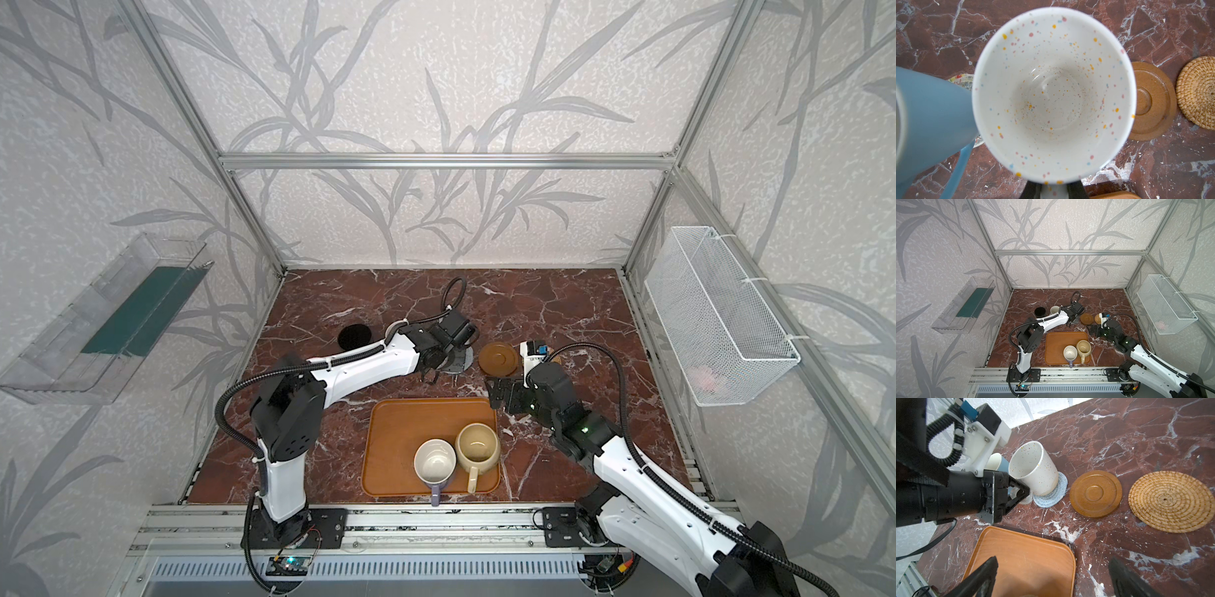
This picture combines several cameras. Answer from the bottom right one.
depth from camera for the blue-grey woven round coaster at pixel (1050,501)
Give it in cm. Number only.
29.7

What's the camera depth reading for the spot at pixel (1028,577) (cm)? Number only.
24.6

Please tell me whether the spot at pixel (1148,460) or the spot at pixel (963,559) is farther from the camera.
spot at pixel (963,559)

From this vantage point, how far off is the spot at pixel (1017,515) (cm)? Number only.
33.8

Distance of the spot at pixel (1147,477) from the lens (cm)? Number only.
21.8

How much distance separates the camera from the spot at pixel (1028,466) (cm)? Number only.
29.1

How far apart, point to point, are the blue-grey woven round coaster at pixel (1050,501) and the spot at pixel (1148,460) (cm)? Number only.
23.0

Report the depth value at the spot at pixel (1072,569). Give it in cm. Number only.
21.4

